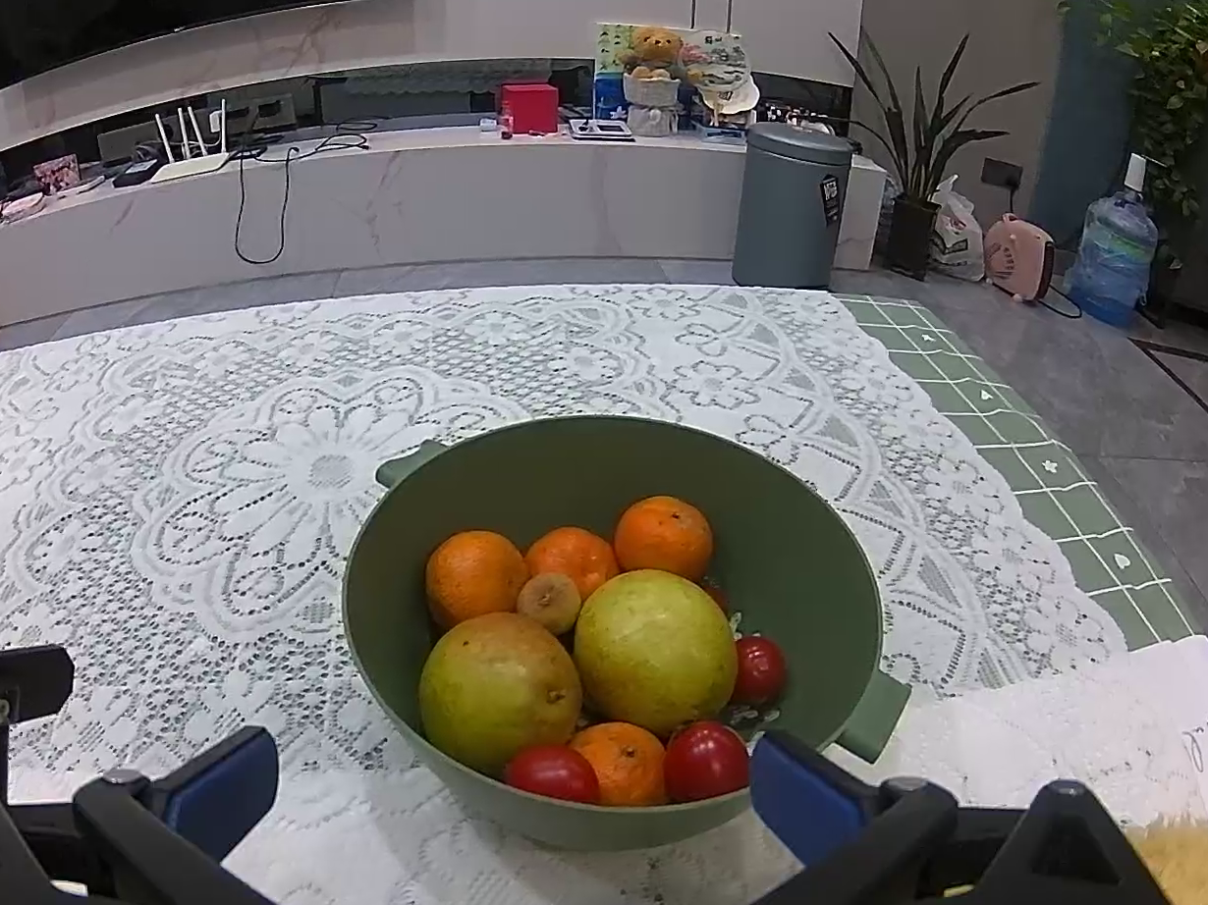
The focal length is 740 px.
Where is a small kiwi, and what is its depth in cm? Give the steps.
Location: (548, 600)
Endpoints: (525, 583), (576, 615)
Size in pixels = √((576 − 525)² + (615 − 583)²) = 60 px
True size ≈ 2.5 cm
Depth = focal length × true size ÷ size in pixels = 740 × 2.5 ÷ 60 = 30.8 cm
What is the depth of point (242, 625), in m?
0.356
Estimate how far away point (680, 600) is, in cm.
28.2
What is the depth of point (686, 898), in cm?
25.5
